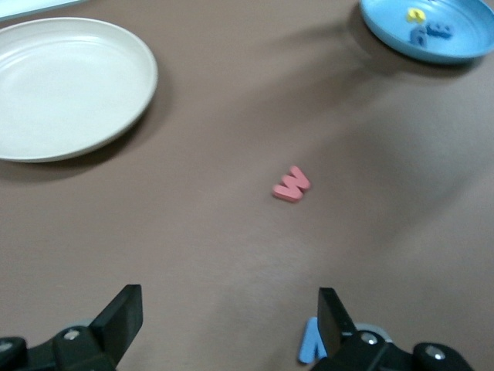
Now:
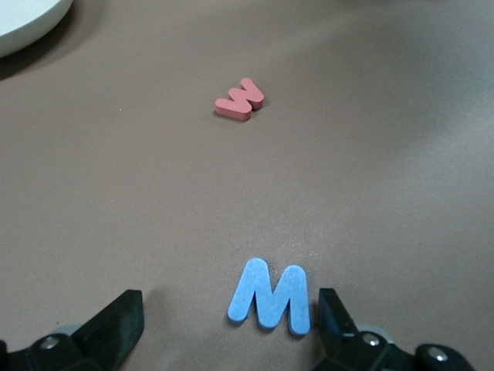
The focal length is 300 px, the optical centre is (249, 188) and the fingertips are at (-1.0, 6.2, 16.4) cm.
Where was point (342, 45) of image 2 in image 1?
[363, 135]
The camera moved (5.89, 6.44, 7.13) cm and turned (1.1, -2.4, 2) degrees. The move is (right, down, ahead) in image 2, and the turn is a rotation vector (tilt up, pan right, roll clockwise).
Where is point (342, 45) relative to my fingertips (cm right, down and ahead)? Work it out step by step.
Match in image 1: (363, 135)
Lens distortion: small
Without the rotation = (363, 135) rotated by (-1.1, 2.4, -2) degrees = (375, 136)
Disparity in y = 136 - 45 = 91 px
Pixels from centre = 136 - 188 = -52 px
Depth = (focal length * move down - pixels from centre * move ahead) / disparity = (300 * 6.44 - (-52) * 7.13) / 91 = (1932 - (-370.76)) / 91 = 2302.76 / 91 = 25.3 cm
Right of the camera ≈ 7.9 cm
Down from the camera ≈ -12.2 cm
From the fingertips = (right, down, depth) - fingertips = (7.9, -12.2, 25.3) - (-1.0, 6.2, 16.4) = (8.9, -18.4, 8.9) cm
Between the fingers? no
